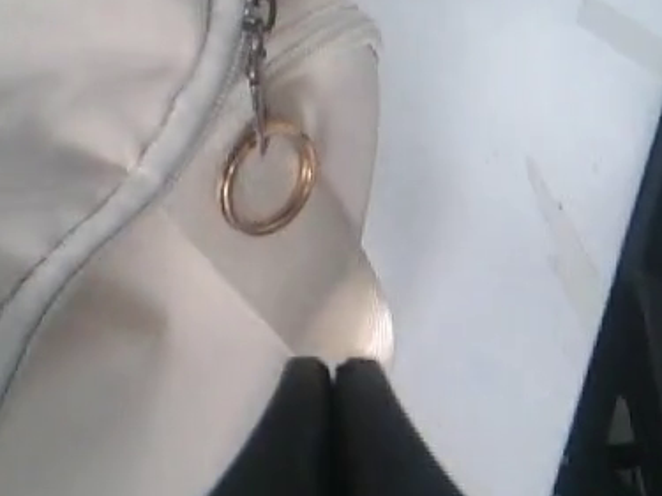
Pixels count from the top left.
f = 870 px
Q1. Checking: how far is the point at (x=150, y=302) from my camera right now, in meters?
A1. 0.250 meters

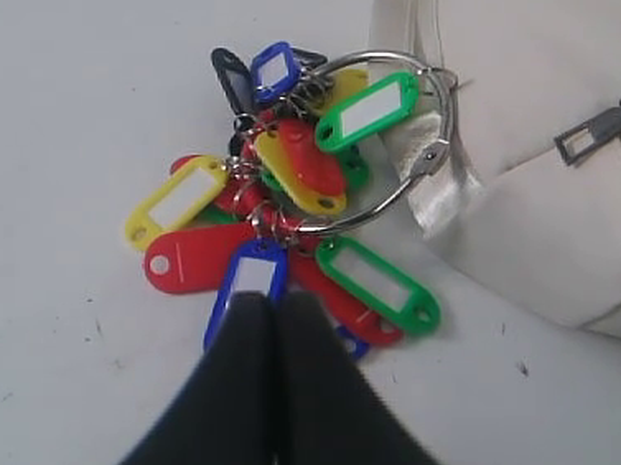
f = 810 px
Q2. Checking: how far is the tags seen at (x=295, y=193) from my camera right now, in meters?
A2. 0.290 meters

